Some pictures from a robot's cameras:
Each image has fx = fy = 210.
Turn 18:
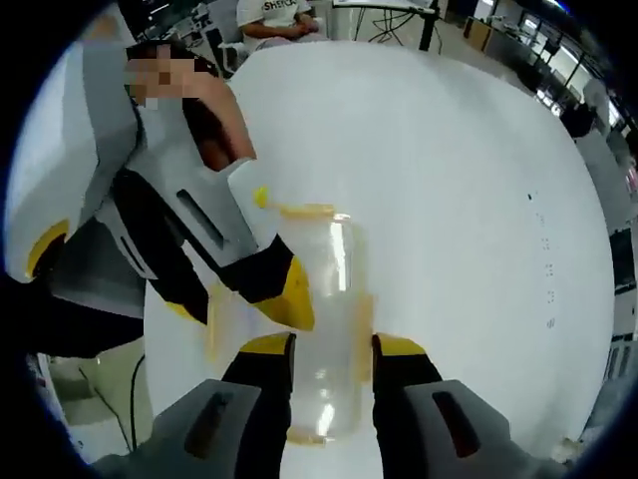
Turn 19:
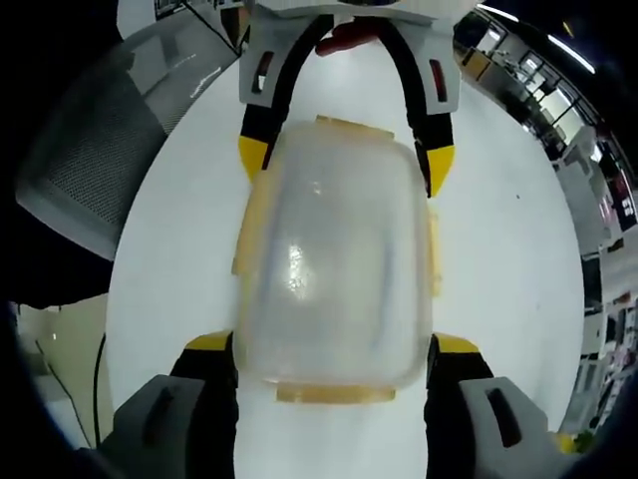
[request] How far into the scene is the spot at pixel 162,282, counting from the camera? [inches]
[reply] 5.9 inches or so.
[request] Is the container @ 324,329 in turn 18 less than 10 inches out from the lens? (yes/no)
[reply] yes
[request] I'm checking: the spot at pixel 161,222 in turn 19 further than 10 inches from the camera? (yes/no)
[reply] no
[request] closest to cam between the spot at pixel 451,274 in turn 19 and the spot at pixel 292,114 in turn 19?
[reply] Pretty sure it's the spot at pixel 451,274 in turn 19.
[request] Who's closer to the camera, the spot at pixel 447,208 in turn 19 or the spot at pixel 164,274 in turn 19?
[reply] The spot at pixel 164,274 in turn 19 is nearer.
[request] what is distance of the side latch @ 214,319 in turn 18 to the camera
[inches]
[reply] It's 7.9 inches away.
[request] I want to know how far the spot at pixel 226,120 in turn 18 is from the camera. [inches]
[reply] Close to 2.6 inches.
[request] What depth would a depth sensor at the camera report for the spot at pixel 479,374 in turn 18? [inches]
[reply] That's 6.4 inches.
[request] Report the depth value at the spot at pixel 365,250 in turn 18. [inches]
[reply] 8.4 inches or so.
